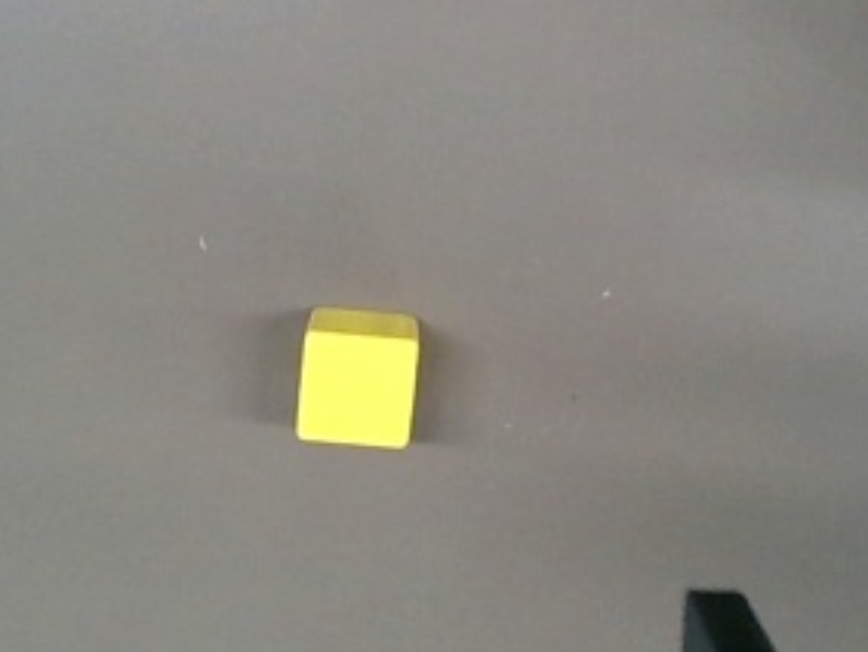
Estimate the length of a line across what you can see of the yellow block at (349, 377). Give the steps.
Real size ≈ 4.8 cm
Edges: (304, 373), (414, 383)
Size in pixels = √((414 − 304)² + (383 − 373)²) = 110 px
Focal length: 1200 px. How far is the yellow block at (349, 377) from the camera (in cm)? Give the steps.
Distance from the camera = focal length × real size / size in pixels = 1200 × 4.8 / 110 = 52.4 cm
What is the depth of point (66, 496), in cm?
57.8
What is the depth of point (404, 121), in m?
0.554
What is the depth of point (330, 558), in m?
0.581
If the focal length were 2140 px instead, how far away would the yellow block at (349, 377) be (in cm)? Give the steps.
Distance from the camera = focal length × real size / size in pixels = 2140 × 4.8 / 110 = 93.4 cm
